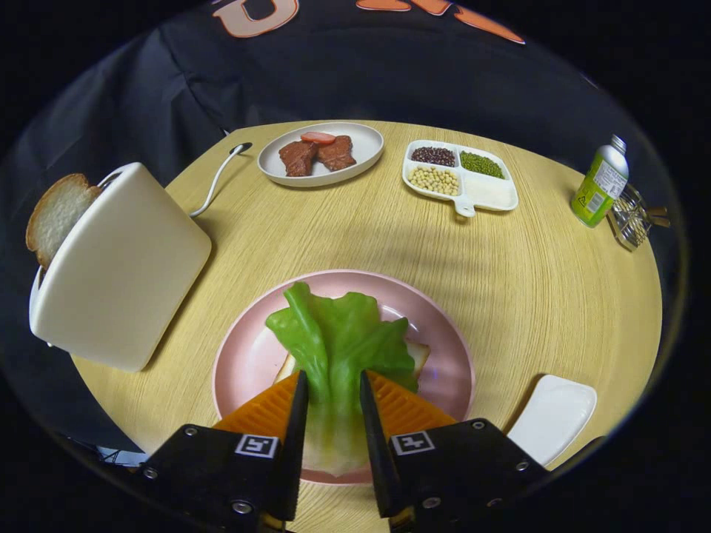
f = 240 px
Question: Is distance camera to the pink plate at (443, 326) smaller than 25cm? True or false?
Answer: true

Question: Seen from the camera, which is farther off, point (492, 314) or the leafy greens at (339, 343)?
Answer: Point (492, 314) lies farther out.

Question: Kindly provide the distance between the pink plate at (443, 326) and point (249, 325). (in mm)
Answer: Roughly 161mm.

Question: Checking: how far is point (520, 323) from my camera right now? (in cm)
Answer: Close to 19cm.

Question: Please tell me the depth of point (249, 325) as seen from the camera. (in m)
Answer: 0.19m.

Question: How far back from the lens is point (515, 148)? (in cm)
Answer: Approximately 37cm.

